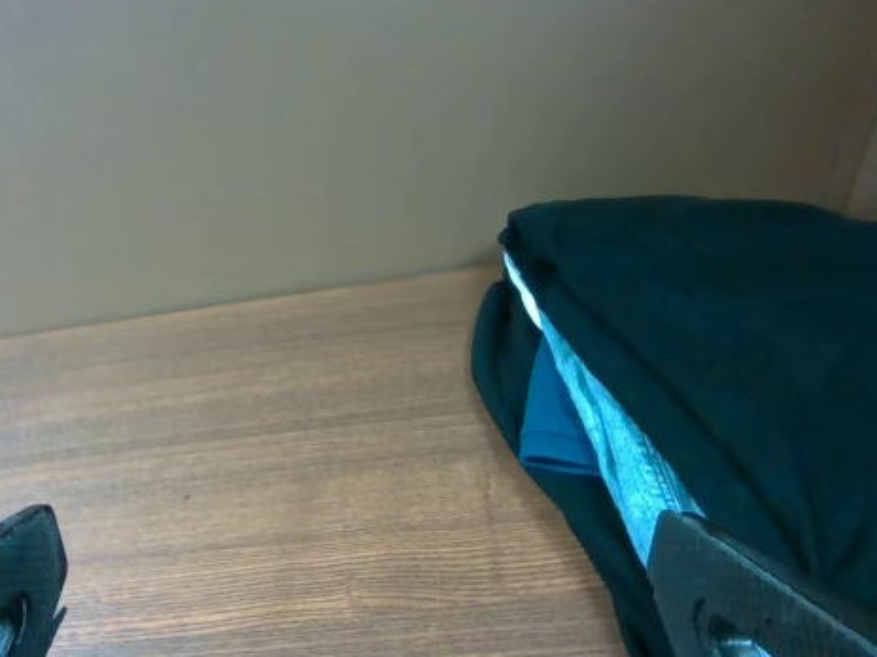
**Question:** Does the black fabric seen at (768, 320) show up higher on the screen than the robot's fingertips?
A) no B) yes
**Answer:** B

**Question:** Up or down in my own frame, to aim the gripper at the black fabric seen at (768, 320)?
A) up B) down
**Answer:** B

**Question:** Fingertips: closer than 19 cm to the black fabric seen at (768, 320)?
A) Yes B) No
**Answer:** B

